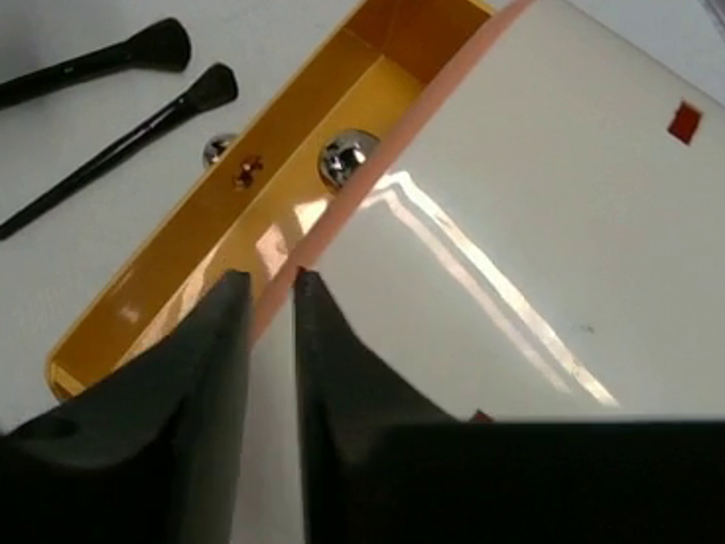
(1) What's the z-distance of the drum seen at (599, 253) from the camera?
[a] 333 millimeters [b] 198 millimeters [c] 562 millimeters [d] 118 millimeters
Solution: b
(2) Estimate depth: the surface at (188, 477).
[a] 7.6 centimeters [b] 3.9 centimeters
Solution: a
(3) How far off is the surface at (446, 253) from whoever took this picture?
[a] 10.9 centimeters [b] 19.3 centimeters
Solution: b
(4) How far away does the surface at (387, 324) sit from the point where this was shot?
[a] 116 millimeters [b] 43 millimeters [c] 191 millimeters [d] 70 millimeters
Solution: c
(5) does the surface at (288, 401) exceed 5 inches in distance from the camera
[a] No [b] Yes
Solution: b
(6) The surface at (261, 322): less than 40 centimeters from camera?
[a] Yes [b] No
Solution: a
